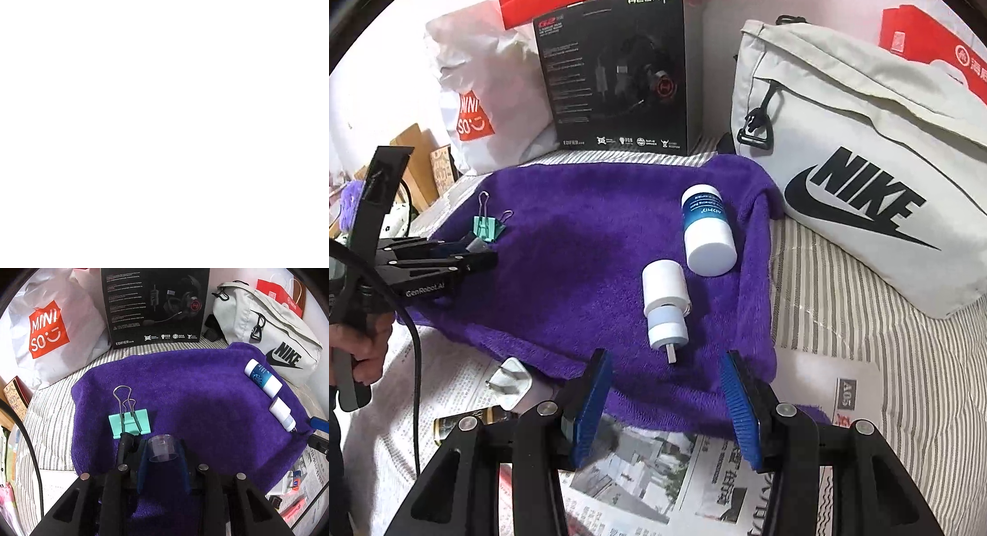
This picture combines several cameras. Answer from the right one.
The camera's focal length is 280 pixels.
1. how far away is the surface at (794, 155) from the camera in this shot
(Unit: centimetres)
19.9 centimetres or so.
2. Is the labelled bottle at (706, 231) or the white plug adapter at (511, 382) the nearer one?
The white plug adapter sits closer.
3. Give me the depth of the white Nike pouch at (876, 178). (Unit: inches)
Roughly 6.0 inches from the viewpoint.
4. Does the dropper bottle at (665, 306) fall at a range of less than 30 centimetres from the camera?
yes
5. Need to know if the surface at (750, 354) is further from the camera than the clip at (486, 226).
no
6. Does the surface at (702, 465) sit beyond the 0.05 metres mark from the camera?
yes
